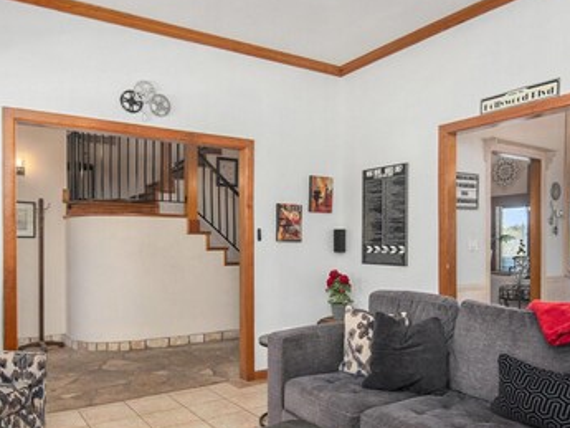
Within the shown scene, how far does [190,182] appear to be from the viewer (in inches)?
254

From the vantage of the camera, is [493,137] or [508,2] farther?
[493,137]

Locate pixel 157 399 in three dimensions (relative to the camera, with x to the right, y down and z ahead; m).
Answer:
(-1.00, 1.47, 4.16)

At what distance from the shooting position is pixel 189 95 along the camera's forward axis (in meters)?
4.48

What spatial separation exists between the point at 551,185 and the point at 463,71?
2.49m

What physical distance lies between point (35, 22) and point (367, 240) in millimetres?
3231

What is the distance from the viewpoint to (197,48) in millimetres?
4529

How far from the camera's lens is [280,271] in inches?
192

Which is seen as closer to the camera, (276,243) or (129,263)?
(276,243)

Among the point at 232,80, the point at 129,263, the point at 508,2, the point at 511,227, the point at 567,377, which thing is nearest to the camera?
the point at 567,377

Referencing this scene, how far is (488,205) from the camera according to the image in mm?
4668

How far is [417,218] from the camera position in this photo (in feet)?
14.4

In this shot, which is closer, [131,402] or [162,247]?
[131,402]

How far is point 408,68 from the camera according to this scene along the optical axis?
178 inches

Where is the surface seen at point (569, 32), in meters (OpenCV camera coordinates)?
(1.83, -1.17, 3.29)

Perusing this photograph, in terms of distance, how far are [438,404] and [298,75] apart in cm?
353

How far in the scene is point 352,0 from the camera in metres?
3.83

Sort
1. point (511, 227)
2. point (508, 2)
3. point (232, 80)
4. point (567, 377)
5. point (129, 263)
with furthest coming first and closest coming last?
point (511, 227) → point (129, 263) → point (232, 80) → point (508, 2) → point (567, 377)

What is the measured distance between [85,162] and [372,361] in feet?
21.6

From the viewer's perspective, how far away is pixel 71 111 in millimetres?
3964

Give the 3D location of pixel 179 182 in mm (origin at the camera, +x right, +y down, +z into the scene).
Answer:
(-1514, -452, 7628)

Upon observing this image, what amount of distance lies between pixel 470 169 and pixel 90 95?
10.5 feet

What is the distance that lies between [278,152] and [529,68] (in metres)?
2.27
